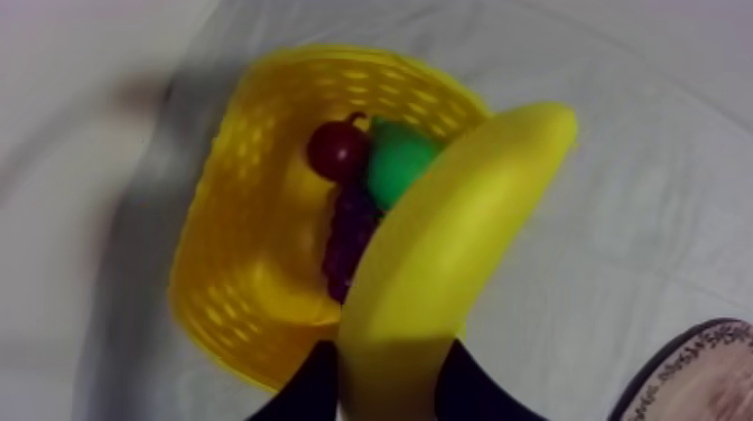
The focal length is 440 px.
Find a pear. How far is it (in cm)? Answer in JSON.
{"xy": [400, 164], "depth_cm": 30.6}
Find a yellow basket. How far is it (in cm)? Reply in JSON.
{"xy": [229, 270], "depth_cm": 30.8}
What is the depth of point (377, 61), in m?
0.273
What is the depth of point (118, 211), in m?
0.374
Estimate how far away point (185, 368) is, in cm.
37.1
